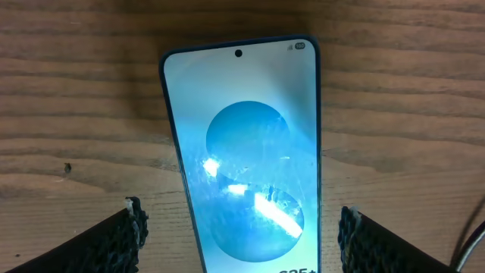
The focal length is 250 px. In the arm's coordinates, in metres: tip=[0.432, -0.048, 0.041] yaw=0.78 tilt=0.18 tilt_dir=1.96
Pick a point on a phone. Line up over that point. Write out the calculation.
Phone: at (241, 144)
Going straight down, the gripper lands at: (237, 178)
Error right in the image ≈ 0.003 m
Error up in the image ≈ 0.020 m
Image right, in the arm's axes = (cos(yaw), sin(yaw)) = (cos(0.78), sin(0.78)) = (0.711, 0.703)
Image up, in the arm's axes = (-sin(yaw), cos(yaw)) = (-0.703, 0.711)
Move = error right × image right + error up × image up = 0.003 × (0.711, 0.703) + 0.020 × (-0.703, 0.711) = (-0.012, 0.016) m
Target = tip + move = (0.432, -0.048) + (-0.012, 0.016) = (0.420, -0.032) m
Distance to move = √((-0.012)² + 0.016²) = 0.02000 m
Lined up before the move (within 0.02 m)? 0.02000 ≥ 0.02, so no
